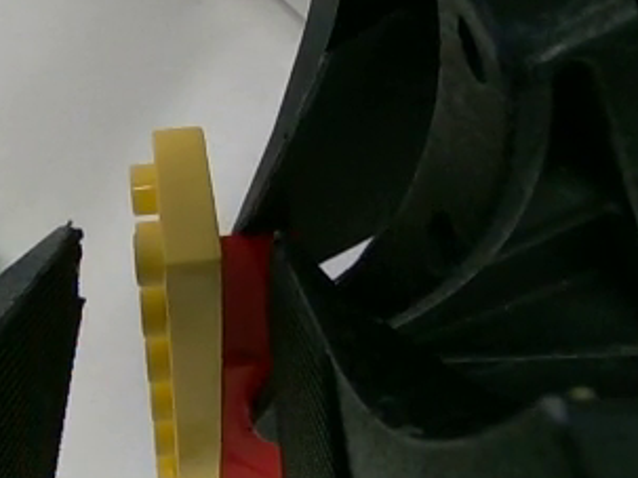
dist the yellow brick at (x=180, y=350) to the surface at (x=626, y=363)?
2.9 in
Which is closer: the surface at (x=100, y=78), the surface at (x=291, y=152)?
The surface at (x=291, y=152)
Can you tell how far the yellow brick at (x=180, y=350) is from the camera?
5.8 in
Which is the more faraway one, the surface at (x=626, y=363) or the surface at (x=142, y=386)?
The surface at (x=142, y=386)
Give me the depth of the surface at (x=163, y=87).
17.3 in
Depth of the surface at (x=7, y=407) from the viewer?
3.7 in
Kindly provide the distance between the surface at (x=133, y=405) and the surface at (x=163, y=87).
6.6 in
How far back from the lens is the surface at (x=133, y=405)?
16.2 in
